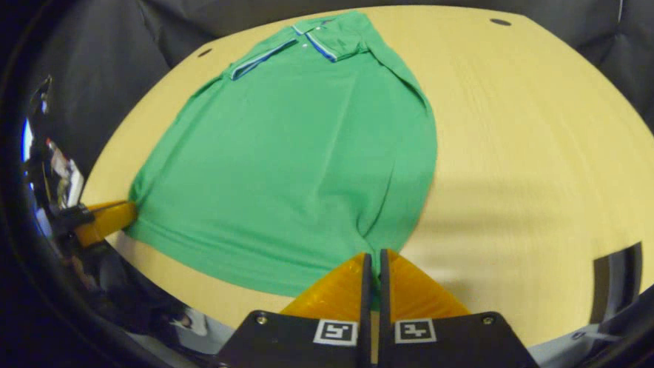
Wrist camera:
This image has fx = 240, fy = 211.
Which is nearer to us in this shot, pixel x=332, y=245 or pixel x=472, y=74? pixel x=332, y=245
Tell me the distance from the viewpoint to pixel x=186, y=161. [centimetres] Just the number. 27.2
Depth of pixel x=223, y=85 from the viewer? [centimetres] Just the number. 36.5
How far from the camera would you say pixel x=474, y=227 is? [centimetres] Just the number. 14.2
what depth is pixel x=438, y=235 at
[centimetres] Just the number. 14.9
Measure how far pixel x=541, y=167 and pixel x=332, y=245 are from each other. [centimetres] Just the number. 19.0
Please report the distance between the lens and pixel x=541, y=167. [centimetres] Just the number. 14.2
Please determine how far apart pixel x=474, y=227 and pixel x=472, y=74 are. [centimetres] Just the number. 22.2
